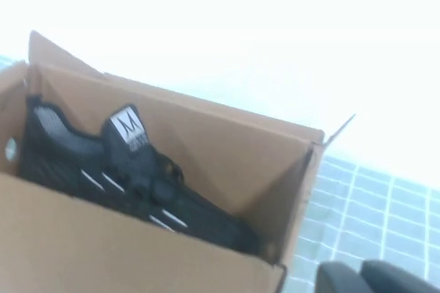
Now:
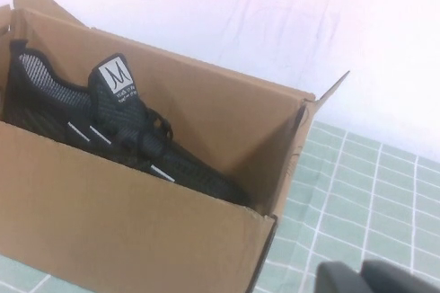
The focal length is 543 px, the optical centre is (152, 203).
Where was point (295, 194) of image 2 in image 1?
[307, 232]
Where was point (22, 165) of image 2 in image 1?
[36, 219]
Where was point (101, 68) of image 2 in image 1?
[113, 119]
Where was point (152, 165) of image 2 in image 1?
[164, 210]
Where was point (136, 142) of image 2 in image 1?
[148, 188]
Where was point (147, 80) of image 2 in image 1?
[158, 125]
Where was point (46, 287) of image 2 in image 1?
out of view
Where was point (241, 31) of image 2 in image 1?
[248, 72]
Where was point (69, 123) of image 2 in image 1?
[82, 171]
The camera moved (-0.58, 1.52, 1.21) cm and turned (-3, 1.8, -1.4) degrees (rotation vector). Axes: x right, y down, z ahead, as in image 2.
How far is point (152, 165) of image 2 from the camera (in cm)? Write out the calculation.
Match in image 1: (164, 210)
Lens distortion: small
Without the rotation = (164, 210) rotated by (3, -1.8, 1.4) degrees = (147, 182)
Disparity in y = 182 − 165 = 17 px
Pixels from centre = 182 − 203 = -21 px
Depth = (focal length × move down − pixels from centre × move ahead) ÷ disparity = (543 × 1.52 − (-21) × 1.21) ÷ 17 = (825.36 − (-25.41)) ÷ 17 = 850.77 ÷ 17 = 50.0 cm
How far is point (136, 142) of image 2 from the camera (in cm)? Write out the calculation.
Match in image 1: (148, 188)
Lens distortion: small
Without the rotation = (148, 188) rotated by (3, -1.8, 1.4) degrees = (132, 159)
Disparity in y = 159 − 142 = 17 px
Pixels from centre = 159 − 203 = -44 px
Depth = (focal length × move down − pixels from centre × move ahead) ÷ disparity = (543 × 1.52 − (-44) × 1.21) ÷ 17 = (825.36 − (-53.24)) ÷ 17 = 878.6 ÷ 17 = 51.7 cm
